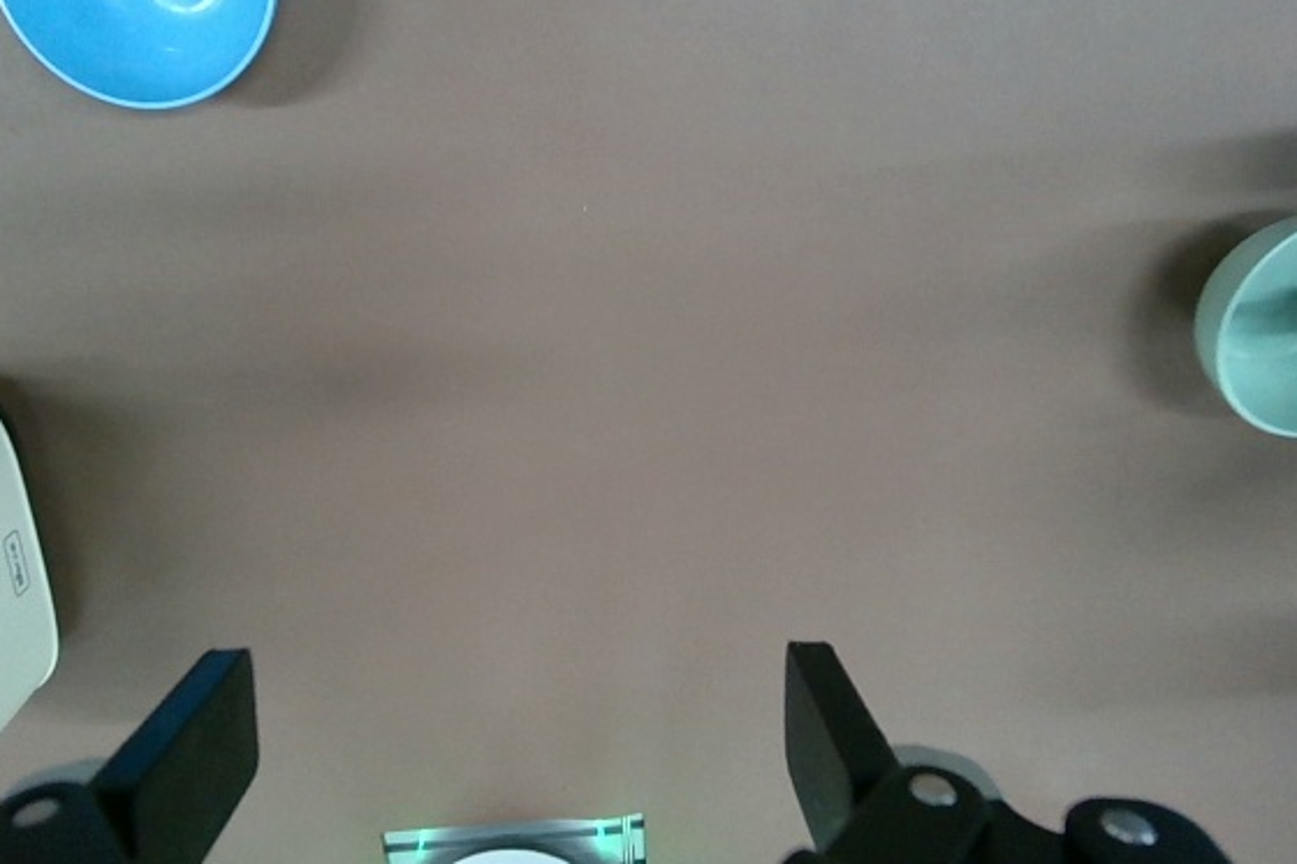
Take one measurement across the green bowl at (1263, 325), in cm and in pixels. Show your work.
Actual size ≈ 10.8 cm
Edges: (1254, 235), (1254, 425)
Size in pixels = 425 - 235 = 190 px
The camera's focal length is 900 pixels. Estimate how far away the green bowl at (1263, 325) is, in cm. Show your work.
Depth = focal length × actual size / size in pixels = 900 × 10.8 / 190 = 51.2 cm
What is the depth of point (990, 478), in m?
0.58
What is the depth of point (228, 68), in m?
0.44
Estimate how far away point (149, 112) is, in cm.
49.3
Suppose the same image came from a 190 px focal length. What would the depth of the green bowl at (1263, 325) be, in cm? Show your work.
Depth = focal length × actual size / size in pixels = 190 × 10.8 / 190 = 10.8 cm
